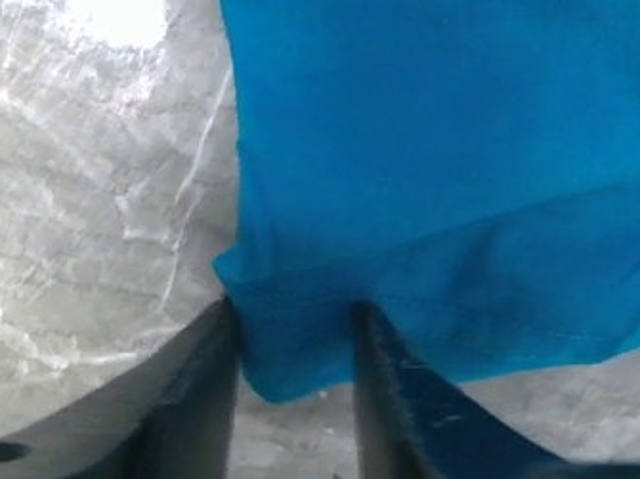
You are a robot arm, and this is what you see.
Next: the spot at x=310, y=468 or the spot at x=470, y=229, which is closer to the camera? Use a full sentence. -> Of the spot at x=310, y=468 and the spot at x=470, y=229, nearest the camera position is the spot at x=470, y=229.
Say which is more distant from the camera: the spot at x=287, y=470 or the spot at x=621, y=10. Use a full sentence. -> Comparing the spot at x=287, y=470 with the spot at x=621, y=10, the object at greater depth is the spot at x=287, y=470.
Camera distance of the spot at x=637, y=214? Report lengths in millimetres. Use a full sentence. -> Seen from the camera, the spot at x=637, y=214 lies at a depth of 139mm.
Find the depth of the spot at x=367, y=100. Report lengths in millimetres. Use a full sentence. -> The camera sees the spot at x=367, y=100 at a depth of 128mm.
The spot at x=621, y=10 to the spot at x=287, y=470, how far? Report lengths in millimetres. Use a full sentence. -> In the real scene, the spot at x=621, y=10 and the spot at x=287, y=470 are separated by 120mm, point to point.
